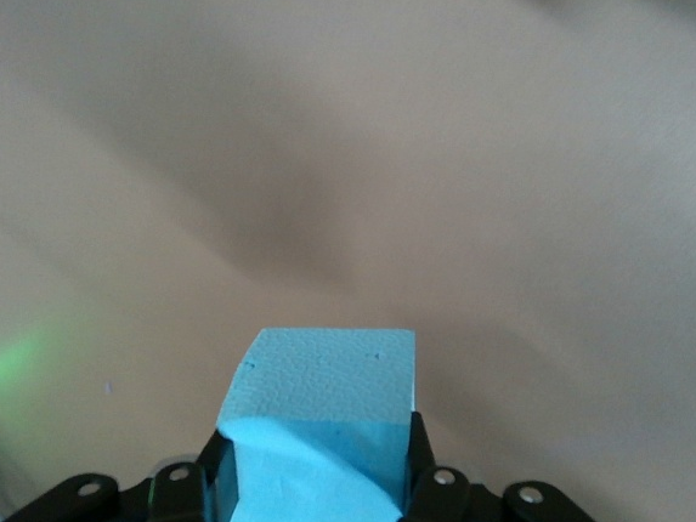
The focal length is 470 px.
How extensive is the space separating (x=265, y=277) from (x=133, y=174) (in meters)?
0.104

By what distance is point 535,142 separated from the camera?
23.2cm

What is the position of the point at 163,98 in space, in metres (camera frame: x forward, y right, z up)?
(0.269, -0.105, 0.092)

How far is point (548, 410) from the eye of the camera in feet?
0.986

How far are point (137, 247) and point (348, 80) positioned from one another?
183 mm

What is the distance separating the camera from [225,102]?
0.261 meters

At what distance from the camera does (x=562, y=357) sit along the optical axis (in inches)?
11.07

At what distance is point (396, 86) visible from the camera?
9.32 inches

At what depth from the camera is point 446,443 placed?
0.334m

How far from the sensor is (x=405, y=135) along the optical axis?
0.807 feet

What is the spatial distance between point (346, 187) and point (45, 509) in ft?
0.662

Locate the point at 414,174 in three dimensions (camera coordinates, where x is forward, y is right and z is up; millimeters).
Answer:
(254, 36, 47)

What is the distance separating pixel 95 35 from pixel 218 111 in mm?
78

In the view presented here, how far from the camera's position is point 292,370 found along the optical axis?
0.494 feet

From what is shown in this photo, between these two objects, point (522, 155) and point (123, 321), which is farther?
point (123, 321)

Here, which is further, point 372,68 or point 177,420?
point 177,420

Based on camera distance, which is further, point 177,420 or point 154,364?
point 177,420

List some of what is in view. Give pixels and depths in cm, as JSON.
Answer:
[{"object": "light blue block", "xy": [321, 443], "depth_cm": 13.0}]
